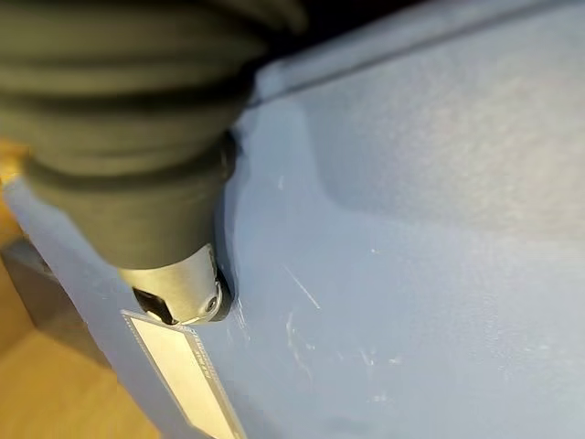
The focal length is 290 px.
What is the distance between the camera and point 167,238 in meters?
0.082

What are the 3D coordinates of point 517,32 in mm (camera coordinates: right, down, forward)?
(37, -30, 43)

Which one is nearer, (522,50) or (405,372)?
(522,50)

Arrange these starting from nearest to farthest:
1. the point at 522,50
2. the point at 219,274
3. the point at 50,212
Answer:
the point at 522,50 < the point at 219,274 < the point at 50,212

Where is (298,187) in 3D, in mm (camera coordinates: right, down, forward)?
(5, -11, 74)

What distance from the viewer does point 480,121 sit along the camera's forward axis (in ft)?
0.166

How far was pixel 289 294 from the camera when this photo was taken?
9.7cm

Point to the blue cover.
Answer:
[410, 228]

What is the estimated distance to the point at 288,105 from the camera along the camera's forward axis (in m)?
0.063

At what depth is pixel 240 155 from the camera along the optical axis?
0.076 metres

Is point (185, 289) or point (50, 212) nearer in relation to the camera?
point (185, 289)

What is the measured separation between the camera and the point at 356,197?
0.067 meters

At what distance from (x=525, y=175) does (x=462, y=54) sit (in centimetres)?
2.4

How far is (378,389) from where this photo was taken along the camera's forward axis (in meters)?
0.097

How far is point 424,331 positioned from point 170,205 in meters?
0.074

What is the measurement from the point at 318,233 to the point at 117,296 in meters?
0.147

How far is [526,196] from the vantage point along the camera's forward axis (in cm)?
5.2
